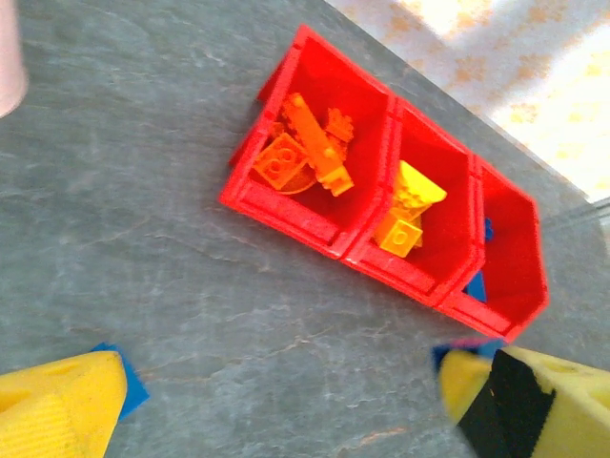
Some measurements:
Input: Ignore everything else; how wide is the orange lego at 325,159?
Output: approx. 2.1 centimeters
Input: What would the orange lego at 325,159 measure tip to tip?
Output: approx. 10.2 centimeters
